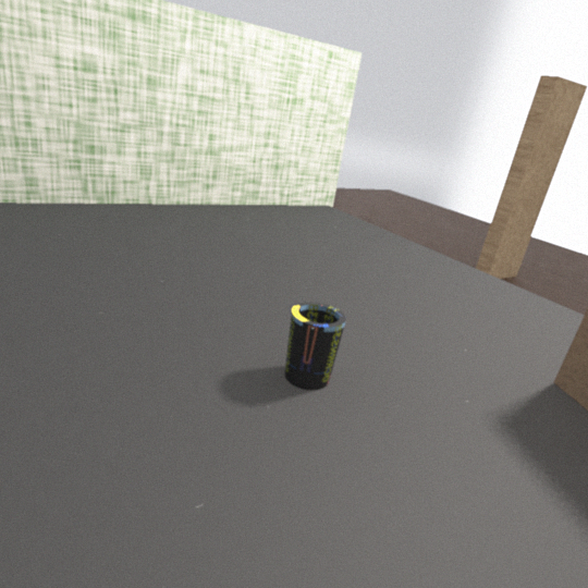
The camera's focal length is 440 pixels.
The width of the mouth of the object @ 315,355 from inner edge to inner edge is 3 cm.
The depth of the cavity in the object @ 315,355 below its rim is 4 cm.
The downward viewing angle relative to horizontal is 23 deg.
